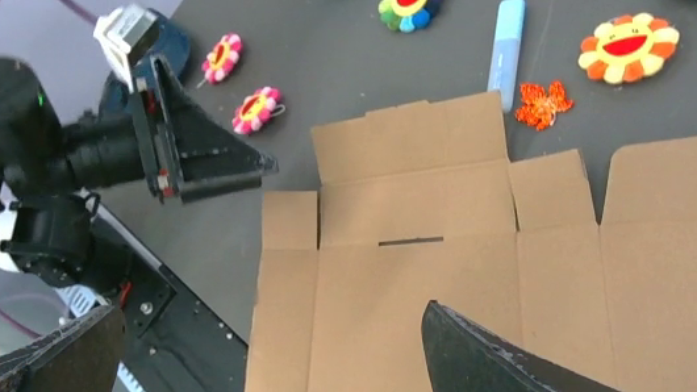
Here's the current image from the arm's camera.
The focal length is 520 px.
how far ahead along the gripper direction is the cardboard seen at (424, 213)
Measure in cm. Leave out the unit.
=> 24.3
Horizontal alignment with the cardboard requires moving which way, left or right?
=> right
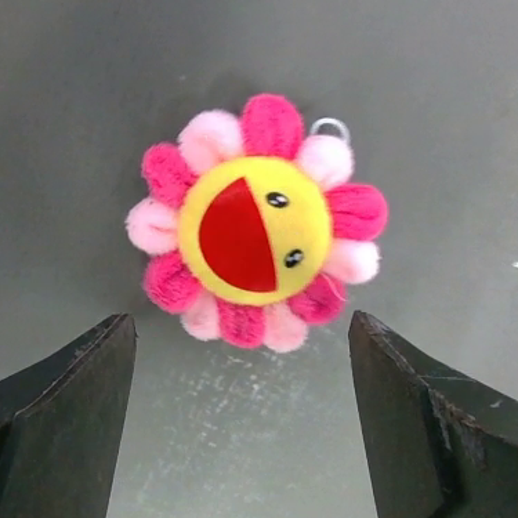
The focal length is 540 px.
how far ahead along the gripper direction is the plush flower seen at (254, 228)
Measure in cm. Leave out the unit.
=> 1.1
